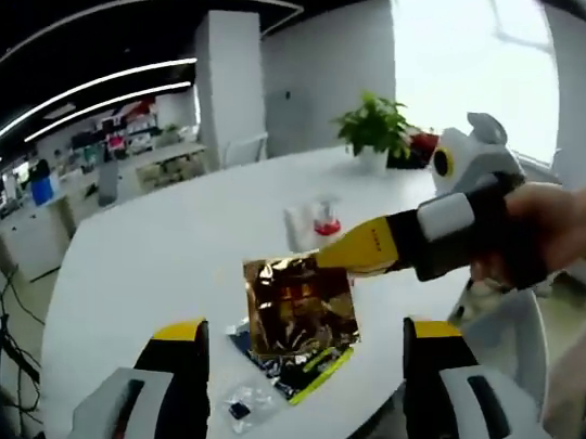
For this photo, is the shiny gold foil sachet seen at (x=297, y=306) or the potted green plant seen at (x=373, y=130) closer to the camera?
The shiny gold foil sachet
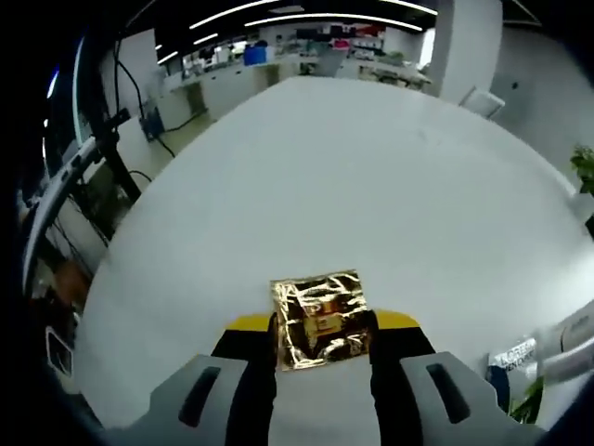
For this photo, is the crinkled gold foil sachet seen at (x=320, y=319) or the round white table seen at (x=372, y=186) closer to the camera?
The crinkled gold foil sachet
